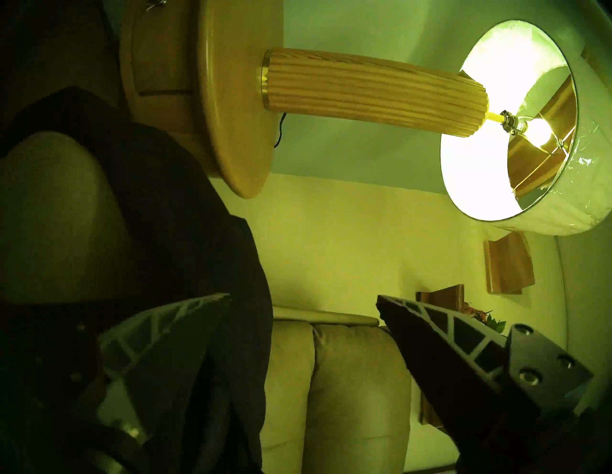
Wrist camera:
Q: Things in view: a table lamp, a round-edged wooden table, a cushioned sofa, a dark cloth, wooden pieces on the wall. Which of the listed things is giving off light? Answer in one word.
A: Lamp
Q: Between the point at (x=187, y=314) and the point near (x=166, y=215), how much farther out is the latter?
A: Approximately 5.0 centimeters.
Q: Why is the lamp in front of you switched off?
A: It's actually switched on.
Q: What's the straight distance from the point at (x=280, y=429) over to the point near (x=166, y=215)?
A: Approximately 50.7 centimeters.
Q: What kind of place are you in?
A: You are indoors, in a furnished room that looks like a living room.
